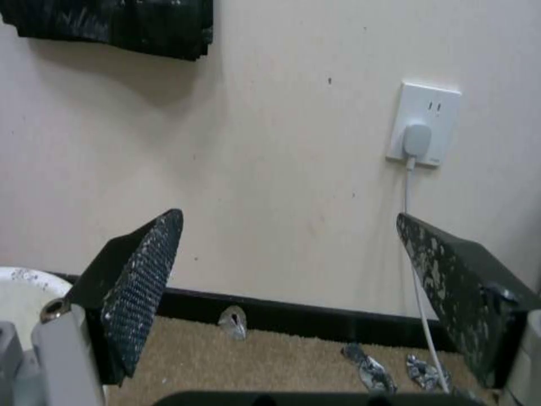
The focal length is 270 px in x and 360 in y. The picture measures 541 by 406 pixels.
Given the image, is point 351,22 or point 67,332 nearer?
point 67,332

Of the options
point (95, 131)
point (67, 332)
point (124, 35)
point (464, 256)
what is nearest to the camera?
point (67, 332)

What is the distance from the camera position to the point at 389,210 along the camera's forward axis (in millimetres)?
451

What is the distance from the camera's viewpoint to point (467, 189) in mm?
430

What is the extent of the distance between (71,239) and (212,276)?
0.268 m

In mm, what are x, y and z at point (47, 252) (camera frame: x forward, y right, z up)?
(530, -430, -72)

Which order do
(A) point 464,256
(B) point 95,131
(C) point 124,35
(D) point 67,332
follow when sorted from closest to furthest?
(D) point 67,332 → (A) point 464,256 → (C) point 124,35 → (B) point 95,131

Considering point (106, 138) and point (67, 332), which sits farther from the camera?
point (106, 138)

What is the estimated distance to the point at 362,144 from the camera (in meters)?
0.413

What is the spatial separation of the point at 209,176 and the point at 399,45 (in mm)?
310

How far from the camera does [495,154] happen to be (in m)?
0.406

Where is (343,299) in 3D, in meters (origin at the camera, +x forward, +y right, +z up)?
(0.527, 0.142, -0.139)

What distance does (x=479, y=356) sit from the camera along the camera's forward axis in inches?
3.16

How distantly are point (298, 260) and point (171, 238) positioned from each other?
15.92 inches

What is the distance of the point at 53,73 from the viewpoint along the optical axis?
40.1cm

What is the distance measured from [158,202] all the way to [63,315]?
0.431 m

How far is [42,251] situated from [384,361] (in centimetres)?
67.6

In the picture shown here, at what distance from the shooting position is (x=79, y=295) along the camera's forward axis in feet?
0.241

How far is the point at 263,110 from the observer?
0.403 meters

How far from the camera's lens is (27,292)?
0.720 ft

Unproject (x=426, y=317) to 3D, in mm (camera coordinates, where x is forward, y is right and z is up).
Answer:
(529, 306, -166)

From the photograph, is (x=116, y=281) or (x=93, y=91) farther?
(x=93, y=91)

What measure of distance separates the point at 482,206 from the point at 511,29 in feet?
0.648
